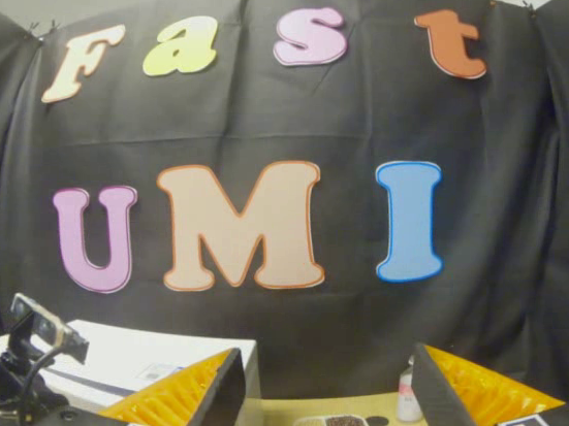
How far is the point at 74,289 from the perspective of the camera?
2.543ft

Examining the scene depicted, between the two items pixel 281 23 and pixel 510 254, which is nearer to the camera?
pixel 510 254

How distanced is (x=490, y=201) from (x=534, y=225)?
0.164 meters

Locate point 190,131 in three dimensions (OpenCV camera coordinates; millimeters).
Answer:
(-240, -230, 787)

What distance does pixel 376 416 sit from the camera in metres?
0.620

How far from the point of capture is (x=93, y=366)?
0.407 m

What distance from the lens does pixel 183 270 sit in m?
0.762

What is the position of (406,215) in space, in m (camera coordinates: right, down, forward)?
(0.285, 0.006, 0.738)

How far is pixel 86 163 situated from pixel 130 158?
15.4 centimetres

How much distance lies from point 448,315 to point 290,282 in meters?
0.410

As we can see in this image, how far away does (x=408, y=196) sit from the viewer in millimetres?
740

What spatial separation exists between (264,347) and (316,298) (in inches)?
7.43

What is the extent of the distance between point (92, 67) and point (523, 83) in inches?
51.55

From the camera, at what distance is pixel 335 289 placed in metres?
0.742

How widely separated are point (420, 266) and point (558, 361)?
0.523 metres

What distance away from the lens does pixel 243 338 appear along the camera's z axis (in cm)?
74.4

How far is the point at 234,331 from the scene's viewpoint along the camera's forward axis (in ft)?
2.449

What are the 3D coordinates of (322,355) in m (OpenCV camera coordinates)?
(0.085, 0.394, 0.735)

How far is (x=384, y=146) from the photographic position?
753 millimetres
